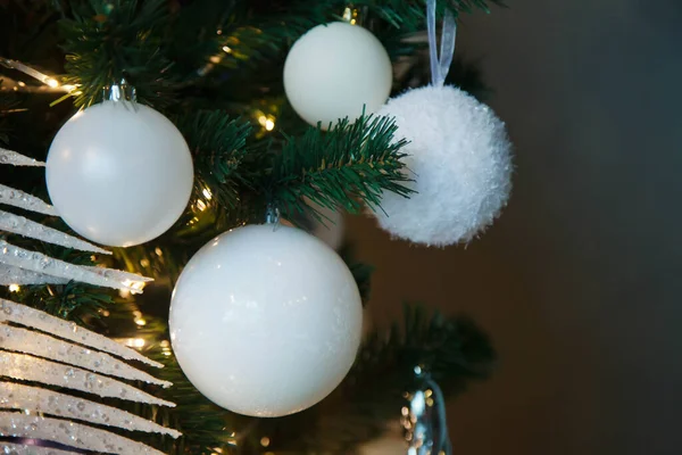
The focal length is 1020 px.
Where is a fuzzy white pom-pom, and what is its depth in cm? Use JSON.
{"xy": [448, 166], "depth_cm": 44.9}
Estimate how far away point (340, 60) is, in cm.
48.7
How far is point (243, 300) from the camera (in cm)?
42.1
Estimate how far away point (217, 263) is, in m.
0.431
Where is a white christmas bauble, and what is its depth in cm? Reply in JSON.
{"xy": [265, 320], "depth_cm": 42.0}
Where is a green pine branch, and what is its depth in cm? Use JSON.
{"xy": [340, 166], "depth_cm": 44.1}
